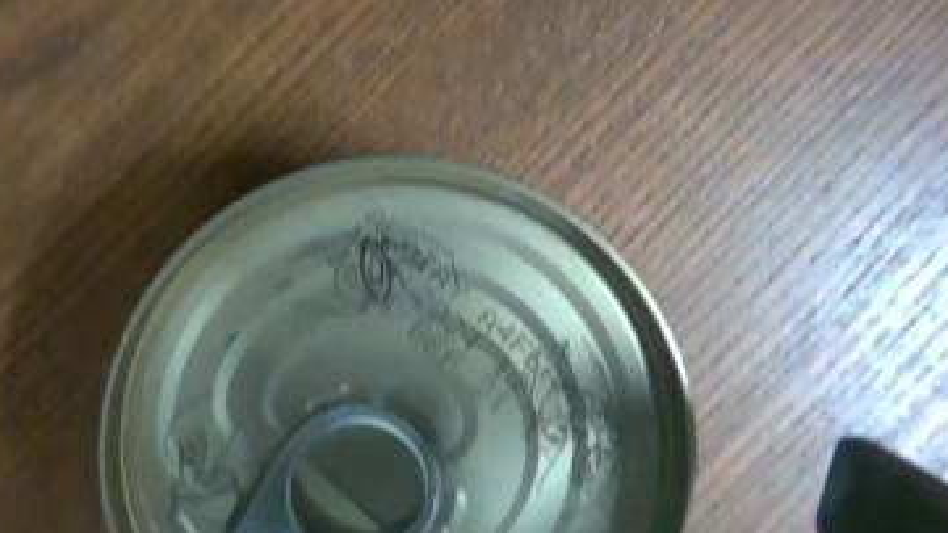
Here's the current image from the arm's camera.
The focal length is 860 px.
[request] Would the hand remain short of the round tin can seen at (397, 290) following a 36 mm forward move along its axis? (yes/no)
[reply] no
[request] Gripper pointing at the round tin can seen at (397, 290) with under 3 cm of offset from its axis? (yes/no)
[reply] yes
